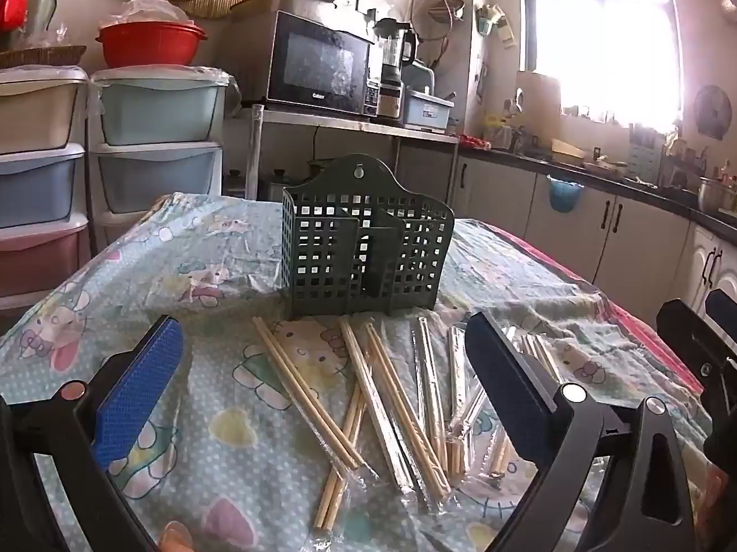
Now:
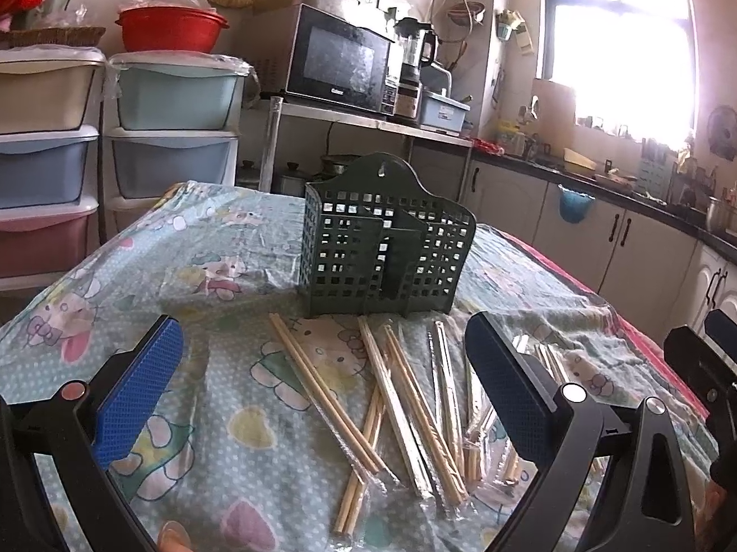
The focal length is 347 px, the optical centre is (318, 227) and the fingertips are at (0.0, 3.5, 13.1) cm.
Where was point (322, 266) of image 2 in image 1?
[302, 269]
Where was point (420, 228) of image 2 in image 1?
[397, 225]
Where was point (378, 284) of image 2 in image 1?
[358, 283]
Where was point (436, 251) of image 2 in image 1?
[417, 248]
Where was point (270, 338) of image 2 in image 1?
[252, 341]
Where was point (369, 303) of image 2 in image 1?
[351, 302]
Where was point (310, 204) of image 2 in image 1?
[286, 208]
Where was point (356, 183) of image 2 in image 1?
[333, 185]
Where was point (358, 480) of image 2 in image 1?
[337, 476]
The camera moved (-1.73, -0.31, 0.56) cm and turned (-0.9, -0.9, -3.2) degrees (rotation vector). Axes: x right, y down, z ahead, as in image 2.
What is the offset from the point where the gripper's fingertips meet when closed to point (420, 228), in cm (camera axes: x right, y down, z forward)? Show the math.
Same point in image 1: (397, 225)
Lens distortion: too large to triangulate
Depth by eye ≈ 33.9 cm
Right of the camera ≈ 10.3 cm
Down from the camera ≈ 0.1 cm
Offset = (right, down, depth) − fingertips = (10.3, 0.1, 33.9) − (0.0, 3.5, 13.1) = (10.3, -3.4, 20.8) cm
Would the fingertips close on that exact spot? no
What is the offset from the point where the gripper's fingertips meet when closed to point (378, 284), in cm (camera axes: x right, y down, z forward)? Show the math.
Same point in image 1: (358, 283)
Lens distortion: small
Without the rotation = (358, 283) rotated by (0.9, 0.9, 3.2) degrees = (360, 280)
Shift in x = 360 − 378 = -18 px
Pixels from centre = 360 − 318 = 42 px
Depth = (focal length × move right − pixels from centre × move ahead) / shift = (347 × (-1.73) − 42 × 0.56) / (-18) = (-600.31 − 23.52) / (-18) = -623.83 / (-18) = 34.7 cm
Right of the camera = (x − centre x) × depth / focal length = (378 − 318) × 34.7 / 347 = 6.0 cm
Down from the camera = (y − centre y) × depth / focal length = (284 − 227) × 34.7 / 347 = 5.7 cm
Offset = (right, down, depth) − fingertips = (6.0, 5.7, 34.7) − (0.0, 3.5, 13.1) = (6.0, 2.2, 21.6) cm
Would the fingertips close on that exact spot? no
